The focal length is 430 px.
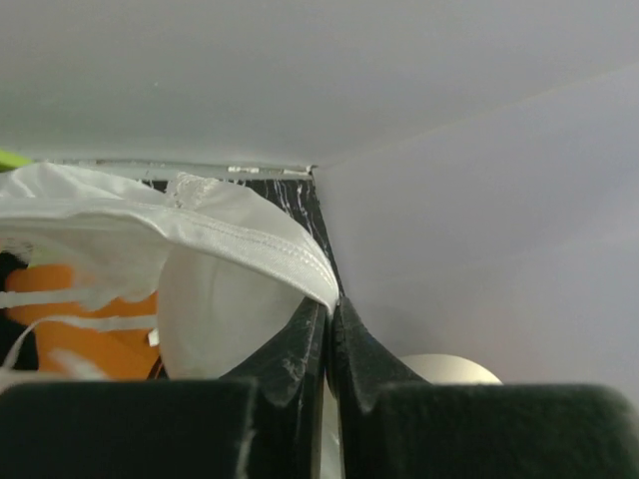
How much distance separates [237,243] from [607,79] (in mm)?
709

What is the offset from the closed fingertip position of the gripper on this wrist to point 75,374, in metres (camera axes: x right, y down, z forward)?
(-0.173, 0.074, 0.154)

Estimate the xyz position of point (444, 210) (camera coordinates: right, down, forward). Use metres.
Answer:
(0.223, -0.052, 0.760)

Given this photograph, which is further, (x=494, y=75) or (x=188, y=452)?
(x=494, y=75)

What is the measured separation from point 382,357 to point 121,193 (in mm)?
166

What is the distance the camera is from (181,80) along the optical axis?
0.32m

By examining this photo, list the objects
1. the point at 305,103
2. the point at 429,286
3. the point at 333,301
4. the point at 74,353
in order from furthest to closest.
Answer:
the point at 429,286
the point at 305,103
the point at 74,353
the point at 333,301

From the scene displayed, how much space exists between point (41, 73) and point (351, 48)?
22.5 cm

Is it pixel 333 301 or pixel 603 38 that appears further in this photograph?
pixel 603 38

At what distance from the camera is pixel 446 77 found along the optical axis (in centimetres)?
50.8

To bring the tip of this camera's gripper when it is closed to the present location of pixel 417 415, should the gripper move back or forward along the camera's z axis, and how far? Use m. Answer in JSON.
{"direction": "back", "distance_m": 0.118}

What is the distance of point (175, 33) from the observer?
263 mm

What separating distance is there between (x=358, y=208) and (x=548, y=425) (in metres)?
0.81

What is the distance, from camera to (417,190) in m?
0.78

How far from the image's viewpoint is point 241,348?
0.17 m

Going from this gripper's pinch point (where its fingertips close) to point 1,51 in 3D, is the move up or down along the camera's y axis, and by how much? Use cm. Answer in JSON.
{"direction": "up", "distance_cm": 12.0}

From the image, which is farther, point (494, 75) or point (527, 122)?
point (527, 122)

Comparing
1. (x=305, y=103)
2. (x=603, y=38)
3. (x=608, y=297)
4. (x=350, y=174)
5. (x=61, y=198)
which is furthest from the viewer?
(x=350, y=174)

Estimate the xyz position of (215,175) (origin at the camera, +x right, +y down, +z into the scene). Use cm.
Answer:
(-13.4, -8.3, 56.5)

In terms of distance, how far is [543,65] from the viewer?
0.57 meters

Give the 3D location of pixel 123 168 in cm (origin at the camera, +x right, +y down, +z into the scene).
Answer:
(-19.7, -7.2, 44.1)

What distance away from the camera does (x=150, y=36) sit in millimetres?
259

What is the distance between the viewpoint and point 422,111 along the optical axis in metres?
0.62

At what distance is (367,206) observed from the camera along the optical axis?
825mm

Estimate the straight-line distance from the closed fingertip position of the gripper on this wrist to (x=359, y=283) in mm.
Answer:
706

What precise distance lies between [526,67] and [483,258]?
1.041ft

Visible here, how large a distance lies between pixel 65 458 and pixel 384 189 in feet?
2.61
